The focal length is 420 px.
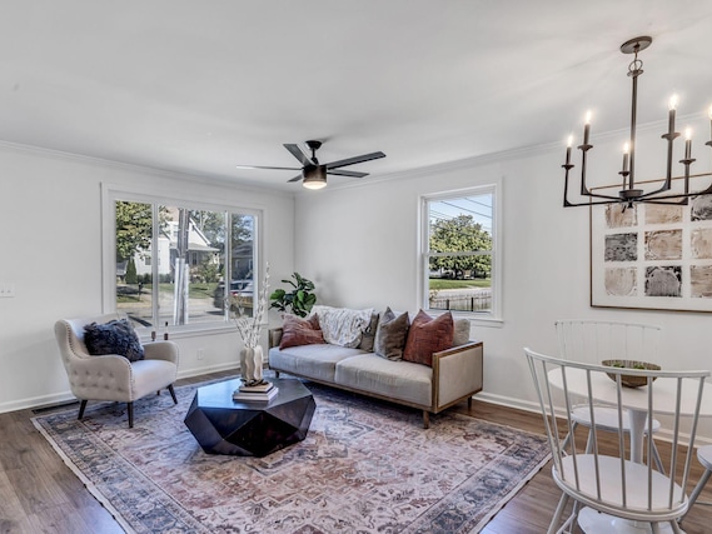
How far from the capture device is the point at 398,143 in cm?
373

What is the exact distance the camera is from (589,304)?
3544 mm

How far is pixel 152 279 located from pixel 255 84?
3020mm

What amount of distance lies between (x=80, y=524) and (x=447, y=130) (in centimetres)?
345

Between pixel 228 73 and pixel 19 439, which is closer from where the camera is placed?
pixel 228 73

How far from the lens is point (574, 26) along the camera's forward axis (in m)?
1.95

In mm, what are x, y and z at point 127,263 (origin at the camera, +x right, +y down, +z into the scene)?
(-2479, -42, 4546)

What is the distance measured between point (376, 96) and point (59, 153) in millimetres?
3193

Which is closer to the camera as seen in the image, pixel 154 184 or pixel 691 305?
pixel 691 305

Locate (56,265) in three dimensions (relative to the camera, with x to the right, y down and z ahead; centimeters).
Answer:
(-287, -1, 404)

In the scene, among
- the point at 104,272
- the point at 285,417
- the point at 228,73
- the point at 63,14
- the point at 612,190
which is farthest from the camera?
the point at 104,272

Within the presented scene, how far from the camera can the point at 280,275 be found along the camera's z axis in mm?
5919

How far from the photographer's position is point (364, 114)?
306 cm

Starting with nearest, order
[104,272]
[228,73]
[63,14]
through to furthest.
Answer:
[63,14]
[228,73]
[104,272]

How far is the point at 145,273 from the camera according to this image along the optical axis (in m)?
4.69

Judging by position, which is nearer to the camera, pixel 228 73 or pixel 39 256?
pixel 228 73

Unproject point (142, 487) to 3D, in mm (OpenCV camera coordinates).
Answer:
(-1248, 1283, 2449)

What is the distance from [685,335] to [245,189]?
482 cm

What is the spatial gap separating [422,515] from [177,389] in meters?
3.13

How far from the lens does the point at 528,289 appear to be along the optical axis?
12.7 ft

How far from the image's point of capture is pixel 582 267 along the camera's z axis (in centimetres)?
359

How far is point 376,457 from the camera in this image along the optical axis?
2.84 meters

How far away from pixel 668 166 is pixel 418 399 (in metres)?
2.32
